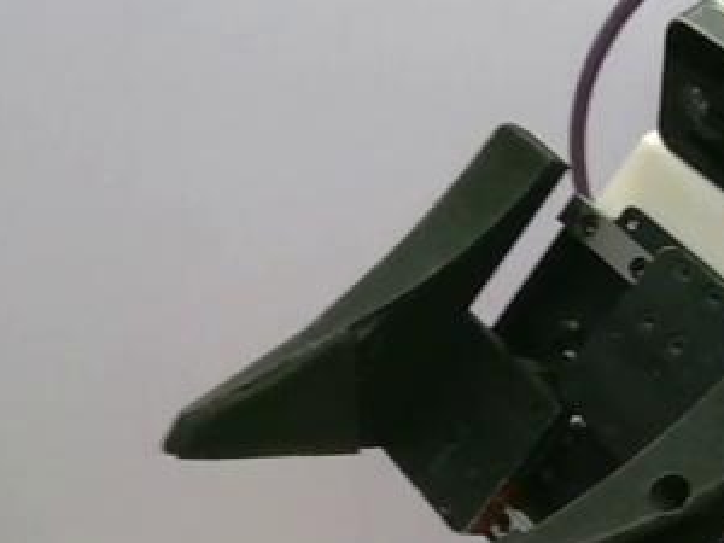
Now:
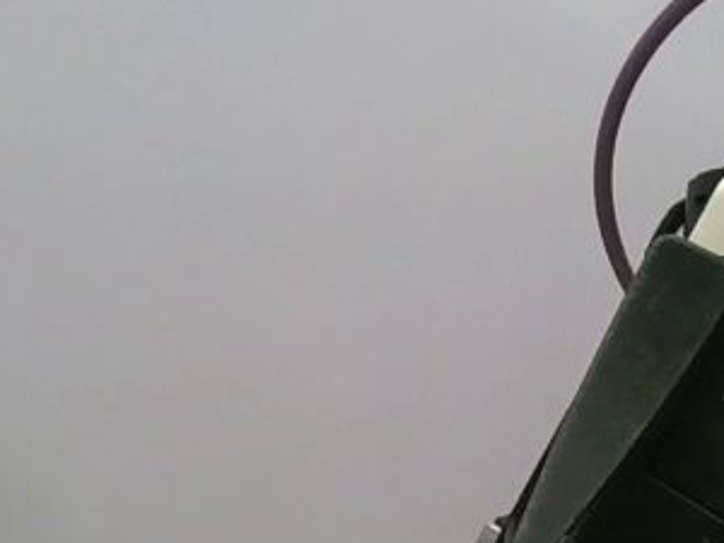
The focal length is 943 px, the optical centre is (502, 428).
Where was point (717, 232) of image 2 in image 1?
moved
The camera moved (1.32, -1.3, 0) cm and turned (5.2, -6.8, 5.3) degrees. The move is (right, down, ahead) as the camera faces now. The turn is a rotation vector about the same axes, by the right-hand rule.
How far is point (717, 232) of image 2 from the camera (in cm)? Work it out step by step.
Same point in image 1: it moved, so can't triangulate
Estimated depth ~ 22.5 cm
